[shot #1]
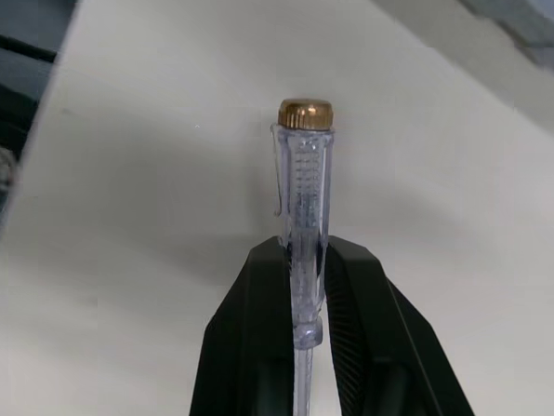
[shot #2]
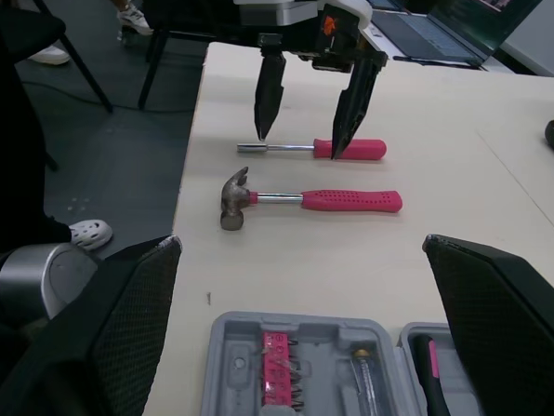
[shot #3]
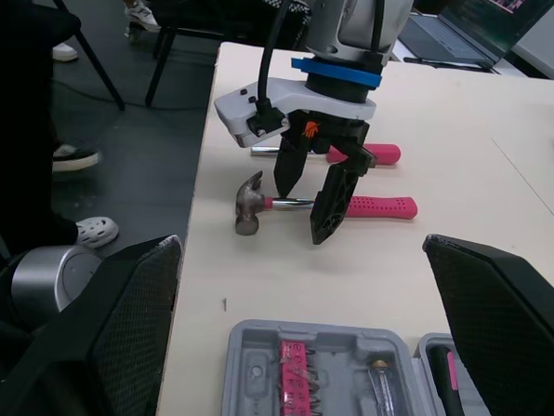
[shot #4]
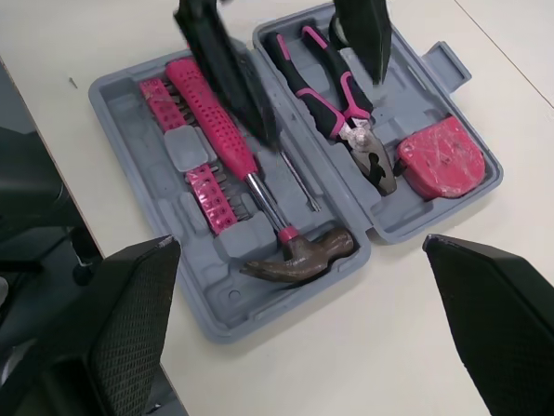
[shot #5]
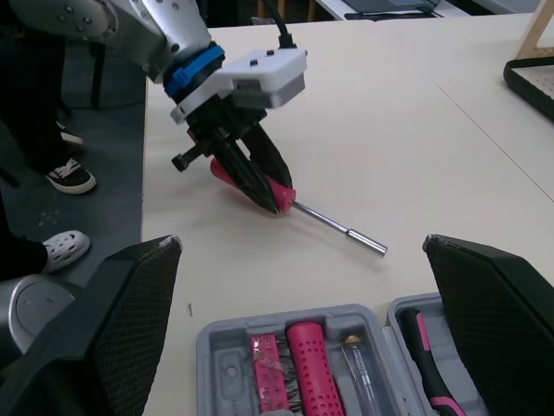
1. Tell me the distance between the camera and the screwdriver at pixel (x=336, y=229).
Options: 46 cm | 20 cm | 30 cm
30 cm
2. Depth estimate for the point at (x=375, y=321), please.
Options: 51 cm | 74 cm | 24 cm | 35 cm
24 cm
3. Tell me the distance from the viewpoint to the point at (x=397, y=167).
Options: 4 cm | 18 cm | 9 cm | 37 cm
37 cm
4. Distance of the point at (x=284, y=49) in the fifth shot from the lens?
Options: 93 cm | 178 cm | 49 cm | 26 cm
26 cm
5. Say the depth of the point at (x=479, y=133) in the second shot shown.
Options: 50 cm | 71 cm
50 cm
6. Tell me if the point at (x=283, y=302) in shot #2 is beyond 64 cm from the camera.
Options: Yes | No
No
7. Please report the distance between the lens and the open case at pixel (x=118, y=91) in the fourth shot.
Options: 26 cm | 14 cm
26 cm
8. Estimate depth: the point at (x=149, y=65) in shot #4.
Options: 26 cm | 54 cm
26 cm
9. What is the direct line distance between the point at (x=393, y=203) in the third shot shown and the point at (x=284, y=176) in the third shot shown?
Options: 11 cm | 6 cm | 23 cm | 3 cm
11 cm
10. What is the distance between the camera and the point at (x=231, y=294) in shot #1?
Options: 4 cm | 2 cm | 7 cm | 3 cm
7 cm
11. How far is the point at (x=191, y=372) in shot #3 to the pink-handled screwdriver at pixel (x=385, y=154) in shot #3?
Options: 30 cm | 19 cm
30 cm
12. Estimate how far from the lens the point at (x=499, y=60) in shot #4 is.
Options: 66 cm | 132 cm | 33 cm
33 cm
